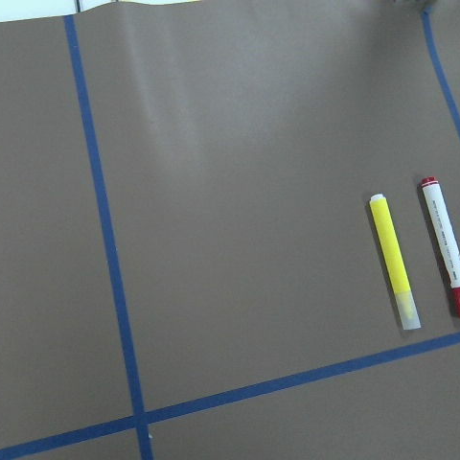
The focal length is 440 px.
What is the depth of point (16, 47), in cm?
43.2
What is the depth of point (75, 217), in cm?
39.8
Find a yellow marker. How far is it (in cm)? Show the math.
Pixel: (379, 206)
Endpoints: (376, 194), (412, 329)
Apparent size = √((412 - 376)² + (329 - 194)²) = 140 px
Physical size ≈ 13.0 cm
Depth = focal length · physical size / apparent size = 440 · 13.0 / 140 = 40.9 cm
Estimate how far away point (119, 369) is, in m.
0.37
